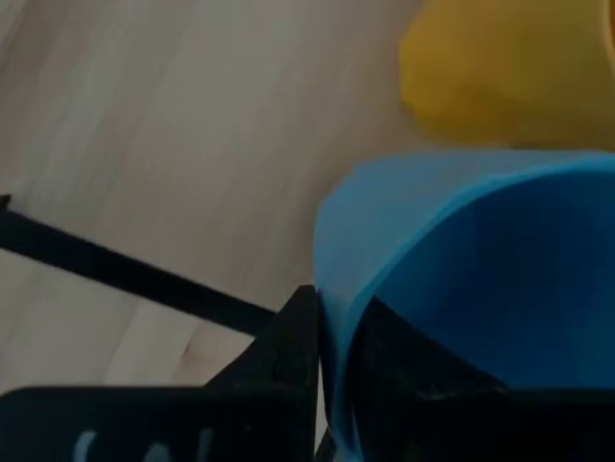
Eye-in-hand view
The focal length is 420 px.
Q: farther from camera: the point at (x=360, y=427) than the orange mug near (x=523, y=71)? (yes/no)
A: no
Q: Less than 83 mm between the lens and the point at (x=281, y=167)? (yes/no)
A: no
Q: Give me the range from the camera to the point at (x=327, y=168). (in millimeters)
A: The point at (x=327, y=168) sits about 194 mm away.
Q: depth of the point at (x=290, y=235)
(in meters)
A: It's about 0.191 m away.
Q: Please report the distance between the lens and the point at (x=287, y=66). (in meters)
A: It's about 0.180 m away.
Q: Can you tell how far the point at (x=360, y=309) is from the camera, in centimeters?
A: I'd say 7.9 cm.
